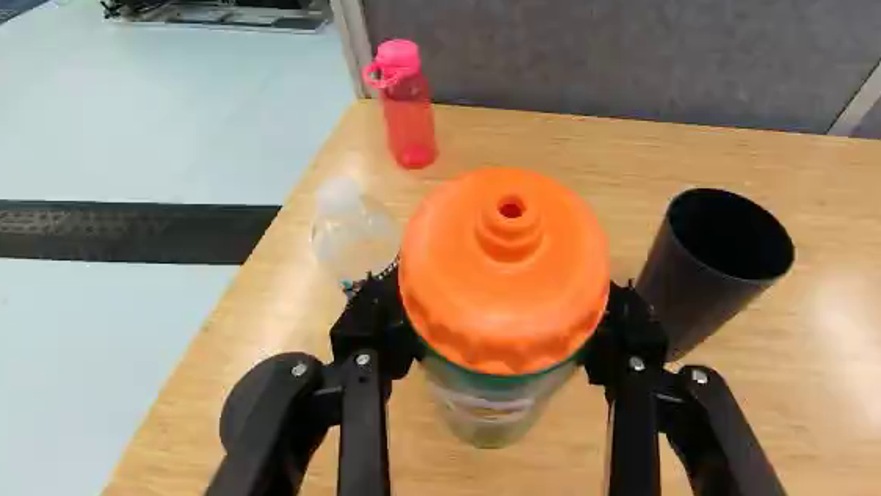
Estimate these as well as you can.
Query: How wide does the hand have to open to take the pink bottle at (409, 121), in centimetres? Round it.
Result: 6
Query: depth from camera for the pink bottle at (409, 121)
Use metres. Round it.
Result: 0.50
